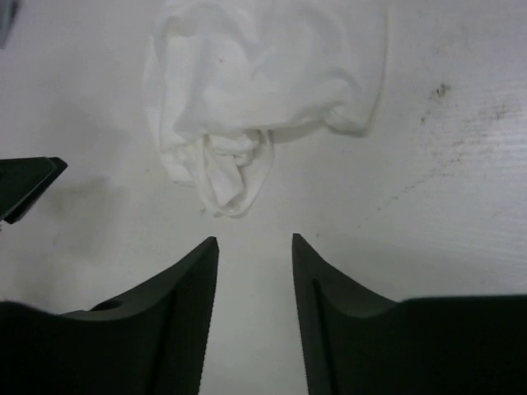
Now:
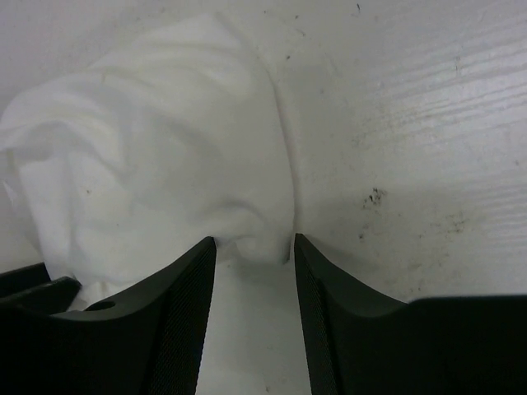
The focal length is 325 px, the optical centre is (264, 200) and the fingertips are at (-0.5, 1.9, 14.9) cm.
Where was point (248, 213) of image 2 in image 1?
[346, 85]
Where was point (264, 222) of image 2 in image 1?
[356, 95]
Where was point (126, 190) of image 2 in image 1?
[251, 64]
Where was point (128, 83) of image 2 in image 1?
out of view
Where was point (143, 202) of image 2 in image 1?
[264, 71]
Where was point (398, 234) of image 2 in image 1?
[452, 119]
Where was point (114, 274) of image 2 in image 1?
[227, 121]
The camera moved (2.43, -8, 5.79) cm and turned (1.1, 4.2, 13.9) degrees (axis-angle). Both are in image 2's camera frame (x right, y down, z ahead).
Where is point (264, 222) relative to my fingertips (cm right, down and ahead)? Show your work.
Same point in image 1: (356, 95)
Lens distortion: small
With the camera's turn undone = (356, 95) rotated by (-1.1, -4.2, -13.9) degrees = (304, 88)
Disparity in y = 88 - 222 = -134 px
Pixels from centre = 88 - 200 = -112 px
Depth = (focal length × move down - pixels from centre × move ahead) / disparity = (325 × (-8) - (-112) × 5.79) / (-134) = (-2600 - (-648.48)) / (-134) = -1951.52 / (-134) = 14.6 cm
Right of the camera = (x - centre x) × depth / focal length = (264 - 264) × 14.6 / 325 = 0.0 cm
Down from the camera = (y - centre y) × depth / focal length = (222 - 200) × 14.6 / 325 = 1.0 cm
From the fingertips = (right, down, depth) - fingertips = (0.0, 1.0, 14.6) - (-0.5, 1.9, 14.9) = (0.5, -0.9, -0.3) cm
Would closing now pinch that exact spot? maybe
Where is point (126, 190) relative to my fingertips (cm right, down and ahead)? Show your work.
Same point in image 1: (251, 64)
Lens distortion: small
With the camera's turn undone = (251, 64) rotated by (-1.1, -4.2, -13.9) degrees = (196, 80)
Disparity in y = 80 - 190 = -110 px
Pixels from centre = 80 - 200 = -120 px
Depth = (focal length × move down - pixels from centre × move ahead) / disparity = (325 × (-8) - (-120) × 5.79) / (-110) = (-2600 - (-694.8)) / (-110) = -1905.2 / (-110) = 17.3 cm
Right of the camera = (x - centre x) × depth / focal length = (126 - 264) × 17.3 / 325 = -7.3 cm
Down from the camera = (y - centre y) × depth / focal length = (190 - 200) × 17.3 / 325 = -0.5 cm
From the fingertips = (right, down, depth) - fingertips = (-7.3, -0.5, 17.3) - (-0.5, 1.9, 14.9) = (-6.8, -2.4, 2.4) cm
Would closing now pinch that exact spot? no
